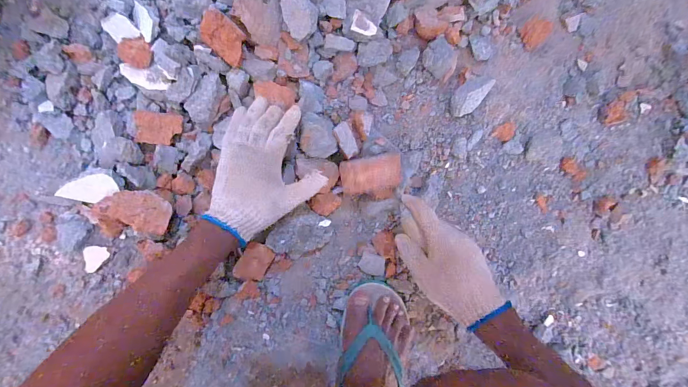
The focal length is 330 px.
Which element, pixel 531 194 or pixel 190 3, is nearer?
pixel 190 3

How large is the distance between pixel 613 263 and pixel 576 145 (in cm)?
22.7

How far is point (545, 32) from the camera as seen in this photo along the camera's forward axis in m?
0.559

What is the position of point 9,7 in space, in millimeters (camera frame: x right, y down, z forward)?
(-432, -239, 431)

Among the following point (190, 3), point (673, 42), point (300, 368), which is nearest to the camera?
point (190, 3)

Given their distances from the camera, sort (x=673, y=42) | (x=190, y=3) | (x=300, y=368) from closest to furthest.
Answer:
(x=190, y=3)
(x=300, y=368)
(x=673, y=42)

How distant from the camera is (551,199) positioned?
1.930 ft

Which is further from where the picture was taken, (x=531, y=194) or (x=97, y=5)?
(x=531, y=194)

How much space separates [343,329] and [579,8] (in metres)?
0.662

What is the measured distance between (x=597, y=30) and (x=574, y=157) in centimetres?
22.0

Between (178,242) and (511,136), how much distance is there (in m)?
0.563

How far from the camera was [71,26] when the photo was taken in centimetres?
44.4

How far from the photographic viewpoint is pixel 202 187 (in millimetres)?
470

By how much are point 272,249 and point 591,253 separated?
0.556m

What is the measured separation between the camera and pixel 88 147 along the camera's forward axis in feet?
1.498

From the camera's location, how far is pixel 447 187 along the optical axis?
0.564m

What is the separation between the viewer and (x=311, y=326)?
0.530m

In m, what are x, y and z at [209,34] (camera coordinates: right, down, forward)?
(-0.167, -0.198, 0.415)

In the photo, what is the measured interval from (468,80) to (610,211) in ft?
1.152

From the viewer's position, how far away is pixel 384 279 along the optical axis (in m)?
0.536

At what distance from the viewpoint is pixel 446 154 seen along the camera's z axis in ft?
1.816

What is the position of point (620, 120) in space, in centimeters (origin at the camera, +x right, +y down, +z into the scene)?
(47.9, -12.7, 57.9)
